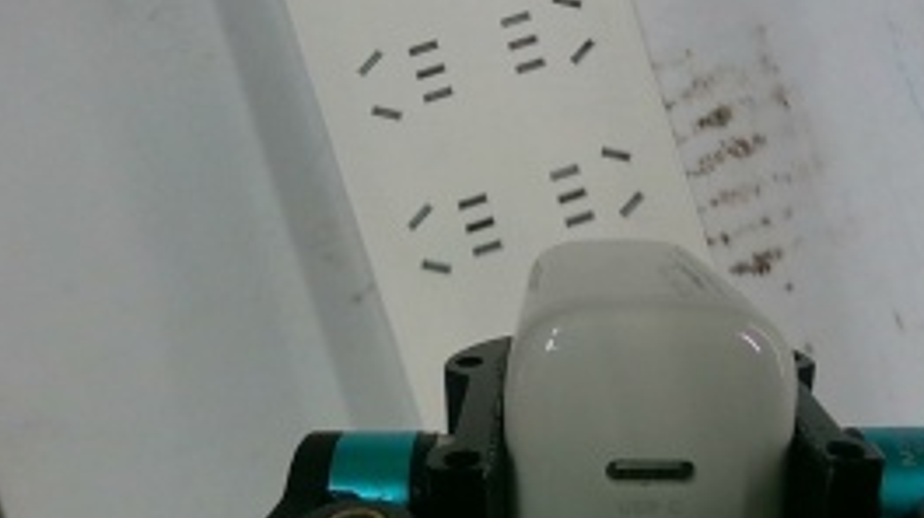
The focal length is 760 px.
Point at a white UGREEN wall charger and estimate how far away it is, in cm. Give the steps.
Position in the image: (652, 383)
Edge pixels: (516, 486), (782, 486)
Size in pixels = 782 - 516 = 266 px
Physical size: about 2.9 cm
Depth = focal length * physical size / size in pixels = 760 * 2.9 / 266 = 8.3 cm
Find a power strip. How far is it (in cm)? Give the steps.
Position in the image: (467, 33)
Edge pixels: (343, 184), (653, 84)
Size in pixels = sqrt((653 - 343)^2 + (184 - 84)^2) = 326 px
Physical size: about 8.5 cm
Depth = focal length * physical size / size in pixels = 760 * 8.5 / 326 = 19.8 cm
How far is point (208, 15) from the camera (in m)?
0.22
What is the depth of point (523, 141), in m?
0.20
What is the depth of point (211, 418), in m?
0.23
